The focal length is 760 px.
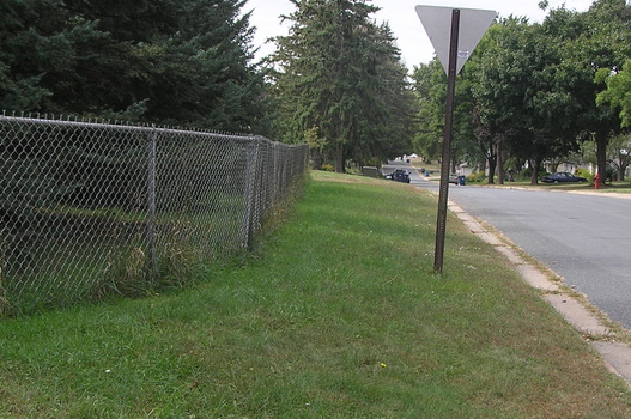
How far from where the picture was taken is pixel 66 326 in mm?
5133

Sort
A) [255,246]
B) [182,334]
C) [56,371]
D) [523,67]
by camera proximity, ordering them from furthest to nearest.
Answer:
[523,67] > [255,246] > [182,334] > [56,371]

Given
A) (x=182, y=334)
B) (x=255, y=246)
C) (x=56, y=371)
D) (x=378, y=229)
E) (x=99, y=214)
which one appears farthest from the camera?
(x=378, y=229)

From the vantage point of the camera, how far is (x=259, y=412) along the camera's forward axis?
4.11m

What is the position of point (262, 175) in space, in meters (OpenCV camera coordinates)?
(-0.69, -0.46, 10.15)

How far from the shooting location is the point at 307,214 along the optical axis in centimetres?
1370

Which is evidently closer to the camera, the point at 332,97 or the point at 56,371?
the point at 56,371

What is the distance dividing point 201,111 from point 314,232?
122 inches

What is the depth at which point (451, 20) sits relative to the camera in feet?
27.4

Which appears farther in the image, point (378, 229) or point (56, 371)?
point (378, 229)

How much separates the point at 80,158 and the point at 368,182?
2742cm

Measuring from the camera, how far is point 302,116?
53.2 meters

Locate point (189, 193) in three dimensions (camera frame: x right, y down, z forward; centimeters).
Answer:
(-121, -16, 748)

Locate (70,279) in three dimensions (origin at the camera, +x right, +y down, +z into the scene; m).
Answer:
(-1.86, 0.53, 5.96)

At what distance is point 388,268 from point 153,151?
3.28 m

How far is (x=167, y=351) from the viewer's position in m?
4.74

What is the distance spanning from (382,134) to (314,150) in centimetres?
539

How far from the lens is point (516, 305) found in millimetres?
7637

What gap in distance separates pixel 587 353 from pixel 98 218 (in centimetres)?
434

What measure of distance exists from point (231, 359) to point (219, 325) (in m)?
0.70

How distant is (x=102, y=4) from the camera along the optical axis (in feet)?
34.5

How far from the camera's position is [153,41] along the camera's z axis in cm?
1100

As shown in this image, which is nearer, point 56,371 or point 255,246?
point 56,371
